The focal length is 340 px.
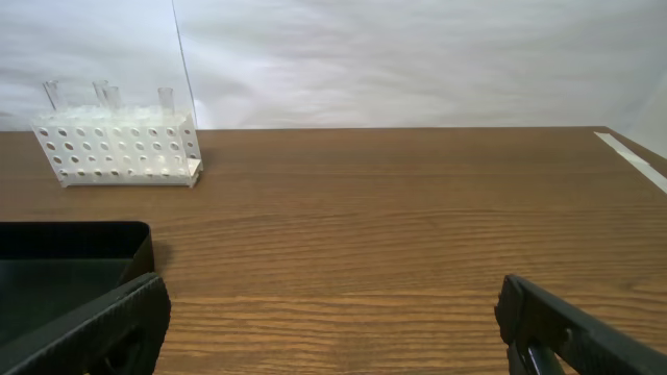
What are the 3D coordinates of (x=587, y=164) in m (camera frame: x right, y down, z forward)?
(0.395, -0.042, 0.525)

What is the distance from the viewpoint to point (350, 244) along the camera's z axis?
365mm

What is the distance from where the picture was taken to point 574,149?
0.566m

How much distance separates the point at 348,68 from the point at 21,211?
491mm

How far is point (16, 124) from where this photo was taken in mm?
596

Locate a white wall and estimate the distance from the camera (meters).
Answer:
(418,57), 0.564 meters

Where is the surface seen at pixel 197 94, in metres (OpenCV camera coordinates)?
(-0.233, -0.166, 0.581)

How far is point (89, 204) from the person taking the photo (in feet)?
1.375

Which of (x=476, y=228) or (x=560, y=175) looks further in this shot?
(x=560, y=175)

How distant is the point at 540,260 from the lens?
1.146 feet

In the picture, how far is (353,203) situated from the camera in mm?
428

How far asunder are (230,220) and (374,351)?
22.2 centimetres

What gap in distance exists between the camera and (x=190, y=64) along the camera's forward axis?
55.4cm

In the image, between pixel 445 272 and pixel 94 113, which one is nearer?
pixel 445 272

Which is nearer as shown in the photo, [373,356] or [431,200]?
[373,356]

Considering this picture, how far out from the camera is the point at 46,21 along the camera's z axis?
20.00 inches

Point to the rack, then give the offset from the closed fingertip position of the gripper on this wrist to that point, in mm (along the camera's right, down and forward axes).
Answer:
(118, 148), offset (-269, -82, 324)

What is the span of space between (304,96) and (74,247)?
1.311ft

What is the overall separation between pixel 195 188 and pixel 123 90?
266 millimetres
